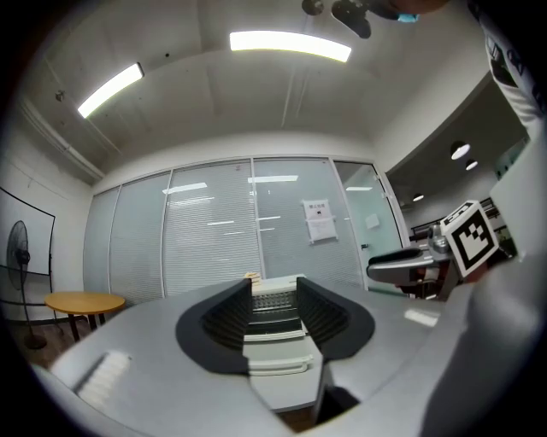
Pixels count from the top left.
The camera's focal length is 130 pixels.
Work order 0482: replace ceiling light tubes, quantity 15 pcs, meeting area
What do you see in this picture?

Through a wide fisheye view, I see my black gripper fingers in front of a pale table in a white room, with glass partition panels, ceiling lights, a round wooden table and a standing fan beyond.

Does the spot at (176, 185) or the point at pixel (276, 301) sit farther from the camera?

spot at (176, 185)

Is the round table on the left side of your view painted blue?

No, it's a yellowish wood colour.

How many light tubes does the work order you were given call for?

15 pcs

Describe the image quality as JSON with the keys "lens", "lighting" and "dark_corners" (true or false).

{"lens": "fisheye", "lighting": "bright overhead lights", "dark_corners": true}

